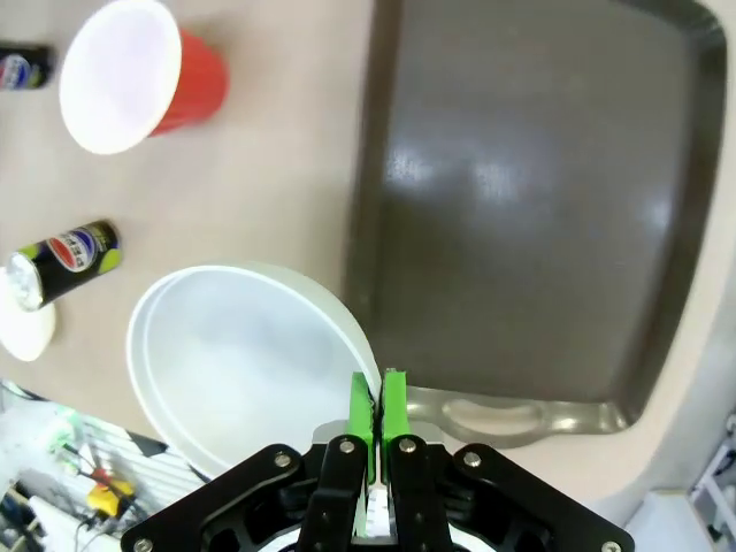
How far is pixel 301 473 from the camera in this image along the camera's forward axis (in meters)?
0.097

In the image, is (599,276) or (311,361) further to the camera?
(599,276)

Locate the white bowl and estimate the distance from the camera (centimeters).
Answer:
[236,355], 17.9 centimeters

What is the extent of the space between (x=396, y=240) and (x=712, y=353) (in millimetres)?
1683

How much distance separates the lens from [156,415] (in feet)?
0.560

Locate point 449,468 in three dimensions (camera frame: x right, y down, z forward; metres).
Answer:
(0.019, 0.046, 0.098)

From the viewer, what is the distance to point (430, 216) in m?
0.308

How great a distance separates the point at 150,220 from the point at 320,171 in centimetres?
16.6

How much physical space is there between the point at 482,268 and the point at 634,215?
13.6 centimetres

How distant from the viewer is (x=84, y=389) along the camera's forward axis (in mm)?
425

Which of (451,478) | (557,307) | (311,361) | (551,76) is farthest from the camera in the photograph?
(557,307)

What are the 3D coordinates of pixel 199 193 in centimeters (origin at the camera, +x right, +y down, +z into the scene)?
(-14.7, -7.7, 32.5)

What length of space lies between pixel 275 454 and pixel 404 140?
9.76 inches

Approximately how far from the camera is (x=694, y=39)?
228mm

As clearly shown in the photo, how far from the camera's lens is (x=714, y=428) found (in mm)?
1382

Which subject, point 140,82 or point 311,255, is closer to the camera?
point 140,82

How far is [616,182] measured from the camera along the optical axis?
281 mm

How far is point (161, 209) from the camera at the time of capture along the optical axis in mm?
333
